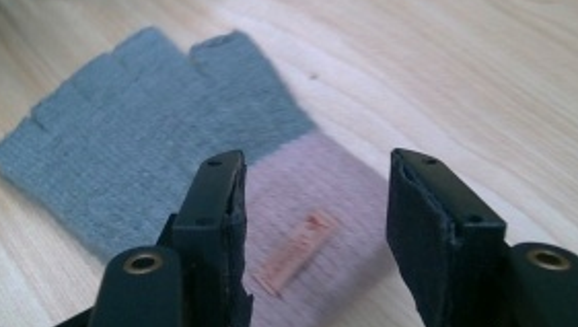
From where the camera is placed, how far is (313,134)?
0.630ft

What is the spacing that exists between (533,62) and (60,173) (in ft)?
0.732

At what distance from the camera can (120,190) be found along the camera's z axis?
181 mm

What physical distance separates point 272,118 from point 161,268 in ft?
0.438

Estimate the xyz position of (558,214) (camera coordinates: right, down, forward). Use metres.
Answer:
(0.111, 0.021, 0.186)

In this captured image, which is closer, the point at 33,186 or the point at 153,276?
the point at 153,276

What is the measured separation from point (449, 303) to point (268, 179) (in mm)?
110

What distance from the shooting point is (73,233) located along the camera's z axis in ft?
0.588

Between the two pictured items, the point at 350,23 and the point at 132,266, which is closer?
the point at 132,266

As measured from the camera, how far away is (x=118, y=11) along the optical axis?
0.231m

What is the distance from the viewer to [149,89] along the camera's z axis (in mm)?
201

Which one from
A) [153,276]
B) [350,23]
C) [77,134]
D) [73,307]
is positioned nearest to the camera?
[153,276]

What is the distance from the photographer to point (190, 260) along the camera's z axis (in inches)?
2.79

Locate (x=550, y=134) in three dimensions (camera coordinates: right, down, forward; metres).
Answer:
(0.116, -0.013, 0.201)

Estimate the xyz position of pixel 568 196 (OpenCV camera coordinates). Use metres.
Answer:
(0.117, 0.014, 0.190)

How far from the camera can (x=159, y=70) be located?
0.205 m

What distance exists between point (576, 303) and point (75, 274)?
0.565ft

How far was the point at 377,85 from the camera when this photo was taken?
211 millimetres

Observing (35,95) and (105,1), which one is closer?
(35,95)

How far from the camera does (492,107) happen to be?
20.6 cm

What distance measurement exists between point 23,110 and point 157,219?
0.308 feet

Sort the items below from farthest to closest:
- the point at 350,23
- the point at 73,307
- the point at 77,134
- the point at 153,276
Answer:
the point at 350,23 → the point at 77,134 → the point at 73,307 → the point at 153,276

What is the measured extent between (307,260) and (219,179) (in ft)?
0.272
